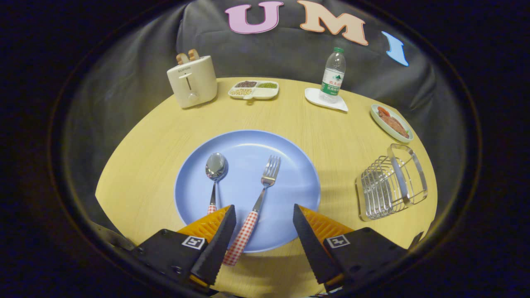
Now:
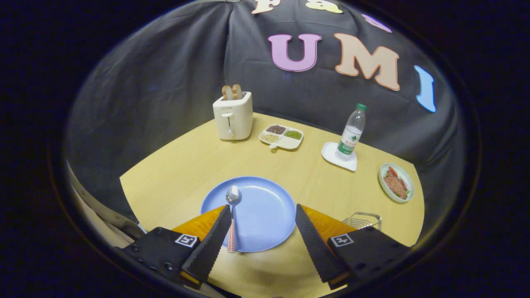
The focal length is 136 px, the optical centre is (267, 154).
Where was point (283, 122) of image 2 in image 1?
[253, 78]
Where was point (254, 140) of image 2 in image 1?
[222, 99]
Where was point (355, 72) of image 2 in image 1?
[321, 29]
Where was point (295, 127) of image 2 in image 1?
[267, 80]
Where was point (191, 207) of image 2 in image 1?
[168, 195]
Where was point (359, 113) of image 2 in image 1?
[337, 55]
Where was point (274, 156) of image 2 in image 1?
[252, 108]
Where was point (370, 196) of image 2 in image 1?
[374, 136]
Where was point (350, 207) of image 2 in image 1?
[361, 147]
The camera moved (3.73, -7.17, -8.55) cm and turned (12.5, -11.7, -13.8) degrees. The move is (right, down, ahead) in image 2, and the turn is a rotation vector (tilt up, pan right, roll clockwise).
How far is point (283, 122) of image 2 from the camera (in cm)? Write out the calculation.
Same point in image 1: (253, 78)
Lens distortion: too large to triangulate
Depth by eye ≈ 66.4 cm
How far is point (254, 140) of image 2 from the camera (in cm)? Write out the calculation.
Same point in image 1: (222, 99)
Lens distortion: too large to triangulate
Depth by eye ≈ 53.6 cm
